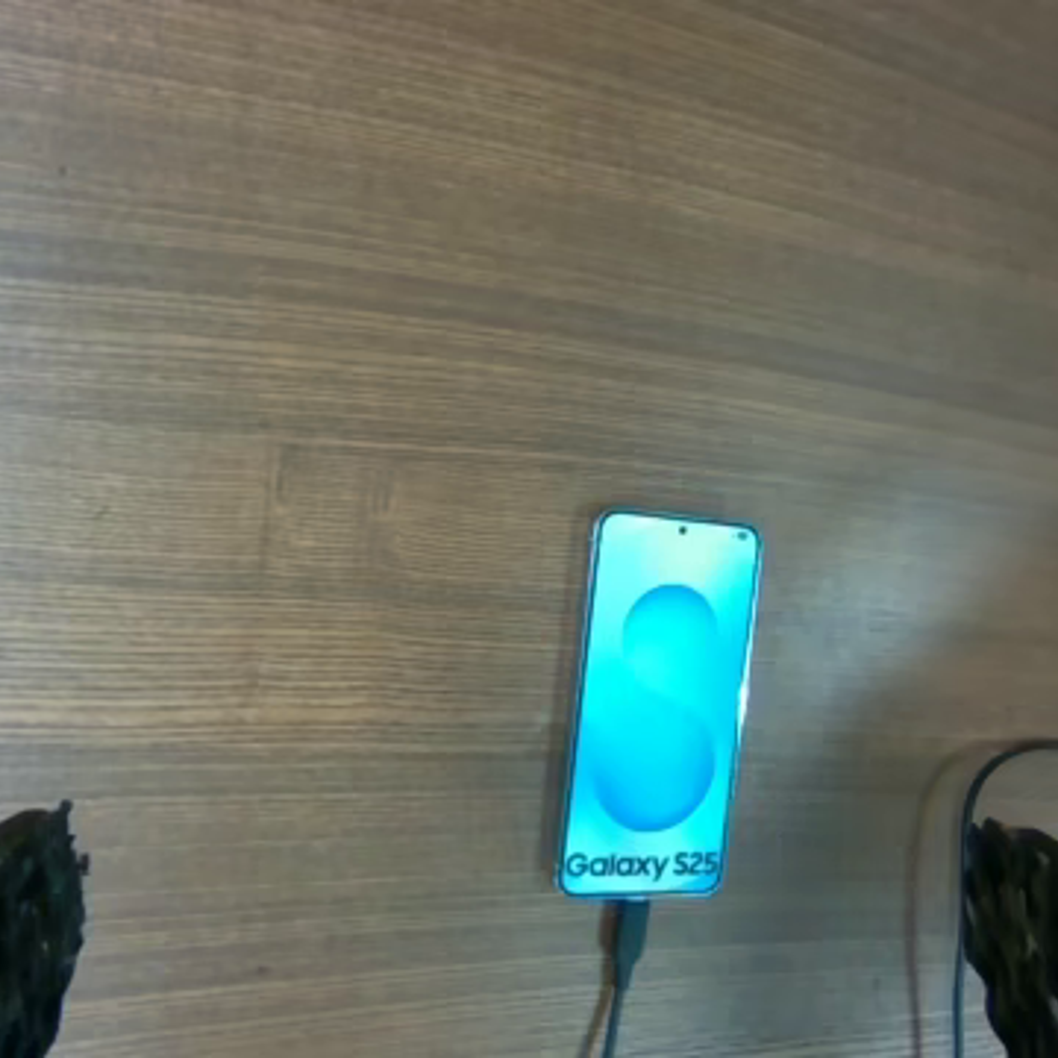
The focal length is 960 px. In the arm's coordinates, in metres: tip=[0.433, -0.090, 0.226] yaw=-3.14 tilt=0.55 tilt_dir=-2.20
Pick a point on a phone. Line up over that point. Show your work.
Phone: pixel (674, 559)
Where the gripper would land: (295, 616)
Gap right in the picture ≈ 0.139 m
Gap up in the picture ≈ 0.019 m
Picture right, in the arm's axes = (cos(yaw), sin(yaw)) = (cos(-3.14), sin(-3.14)) = (-1.000, -0.002)
Picture up, in the arm's axes = (-sin(yaw), cos(yaw)) = (0.002, -1.000)
Move = gap right * picture right + gap up * picture up = 0.139 * (-1.000, -0.002) + 0.019 * (0.002, -1.000) = (-0.139, -0.019) m
Goal = tip + move = (0.433, -0.090) + (-0.139, -0.019) = (0.294, -0.109) m
Distance to move = sqrt((-0.139)^2 + (-0.019)^2) = 0.140 m
Lined up before the move (within 0.02 m)? 0.140 >= 0.02, so no
